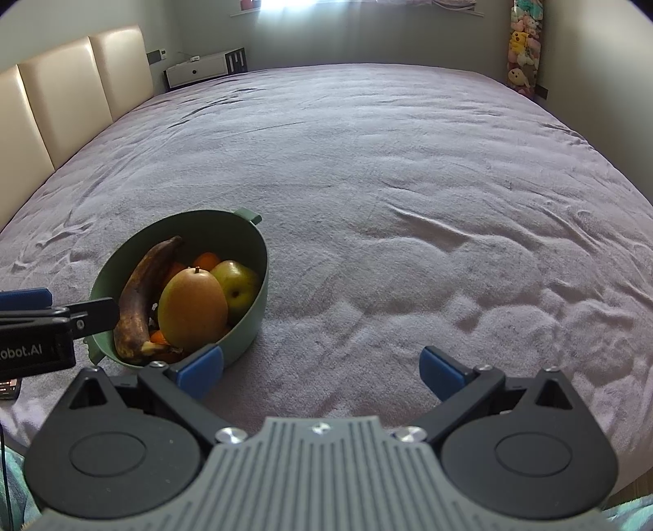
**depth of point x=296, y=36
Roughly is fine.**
about 6 ft

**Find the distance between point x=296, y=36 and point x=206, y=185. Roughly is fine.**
about 6 ft

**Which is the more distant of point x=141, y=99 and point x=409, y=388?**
point x=141, y=99

